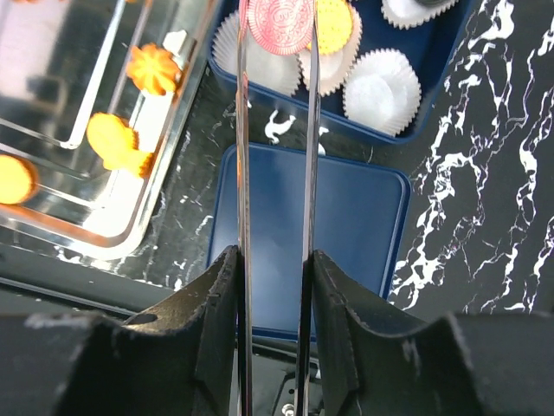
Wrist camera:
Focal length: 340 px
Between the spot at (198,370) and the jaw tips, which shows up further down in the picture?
The spot at (198,370) is further down in the picture.
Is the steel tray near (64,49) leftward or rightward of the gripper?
Going by the photo, left.
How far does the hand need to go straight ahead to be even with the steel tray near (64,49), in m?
About 0.217 meters along the axis.
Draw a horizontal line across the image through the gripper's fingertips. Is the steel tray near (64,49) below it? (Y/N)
N.
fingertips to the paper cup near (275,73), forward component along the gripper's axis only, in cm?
20.9 centimeters.
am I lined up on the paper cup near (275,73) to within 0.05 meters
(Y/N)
Y
